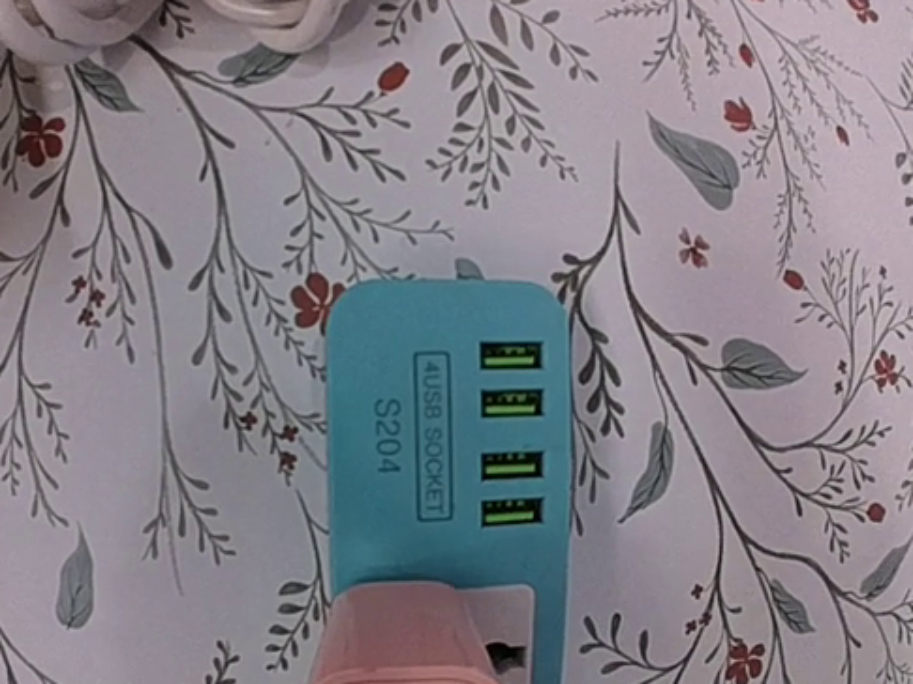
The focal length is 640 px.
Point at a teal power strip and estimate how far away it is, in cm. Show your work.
Position in the image: (433, 485)
Edges: (331, 501), (568, 501)
Span in pixels = 568 - 331 = 237 px
Physical span: about 4.7 cm
Depth = focal length * physical span / span in pixels = 640 * 4.7 / 237 = 12.7 cm
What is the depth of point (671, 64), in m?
0.162
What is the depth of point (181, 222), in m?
0.147
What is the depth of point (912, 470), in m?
0.173
